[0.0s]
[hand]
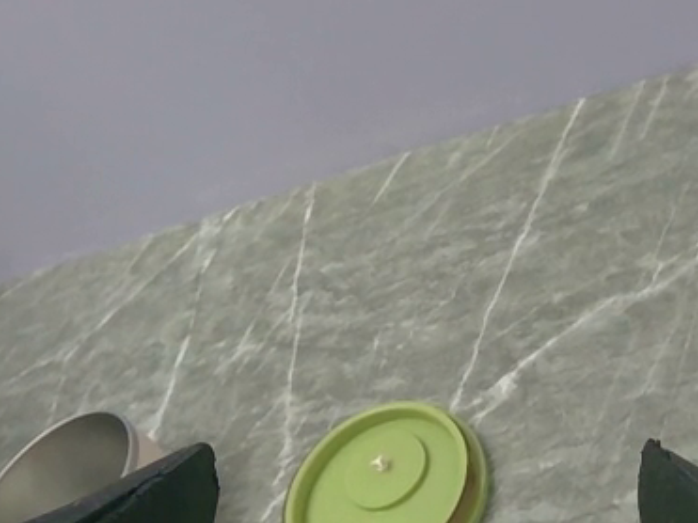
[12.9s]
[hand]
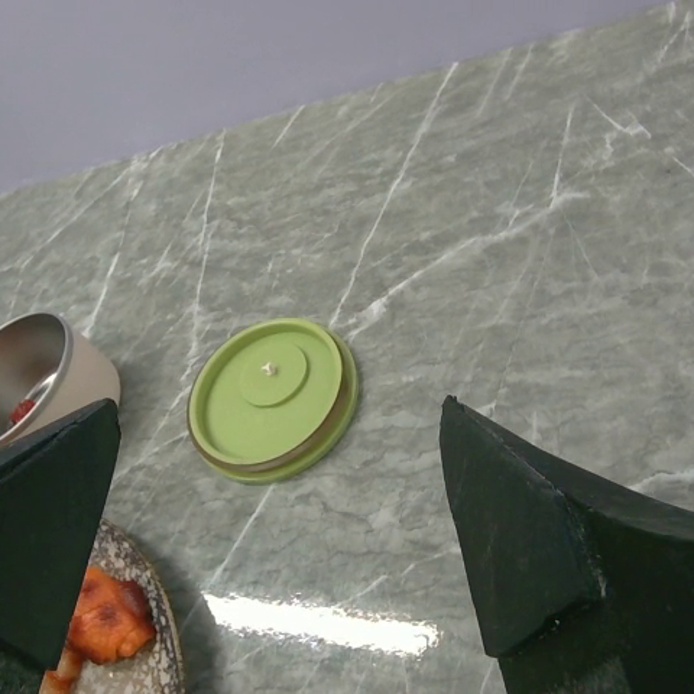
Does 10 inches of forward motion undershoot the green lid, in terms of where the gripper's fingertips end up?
No.

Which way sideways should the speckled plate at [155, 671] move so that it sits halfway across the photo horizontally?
right

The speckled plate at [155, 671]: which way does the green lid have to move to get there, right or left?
left

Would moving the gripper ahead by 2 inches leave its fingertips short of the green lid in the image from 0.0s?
Yes.

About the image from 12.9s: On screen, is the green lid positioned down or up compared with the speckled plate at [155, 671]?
up

